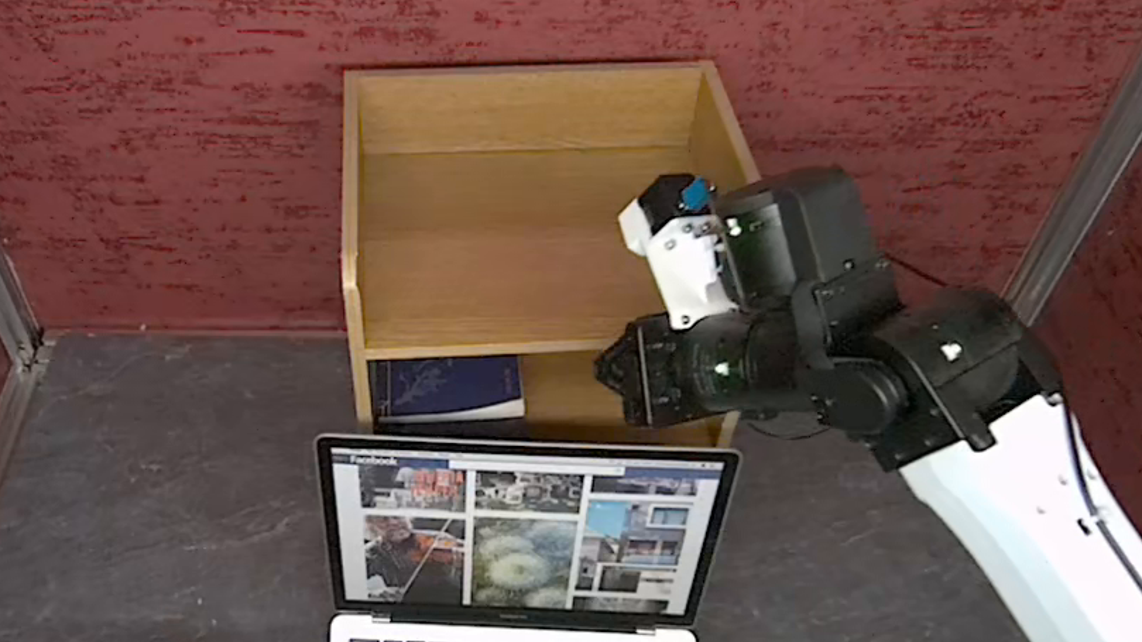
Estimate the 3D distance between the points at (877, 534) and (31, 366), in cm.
98.9
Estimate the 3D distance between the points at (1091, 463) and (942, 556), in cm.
63.2
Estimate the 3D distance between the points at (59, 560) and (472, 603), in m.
0.46
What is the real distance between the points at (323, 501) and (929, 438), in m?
0.44
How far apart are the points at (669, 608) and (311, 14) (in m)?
0.63
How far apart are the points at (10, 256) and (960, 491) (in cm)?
106.2
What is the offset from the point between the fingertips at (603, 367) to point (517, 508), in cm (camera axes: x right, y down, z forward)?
-5.7, 10.1, 5.5
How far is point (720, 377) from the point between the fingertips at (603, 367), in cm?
13.9
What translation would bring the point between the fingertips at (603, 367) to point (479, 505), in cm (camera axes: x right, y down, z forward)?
-8.5, 9.9, 5.4
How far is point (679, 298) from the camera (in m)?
0.61
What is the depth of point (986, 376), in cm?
45.8
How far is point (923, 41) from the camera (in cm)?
97.3
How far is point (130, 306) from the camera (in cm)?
123.9
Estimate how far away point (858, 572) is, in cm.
103.5
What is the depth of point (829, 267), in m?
0.50
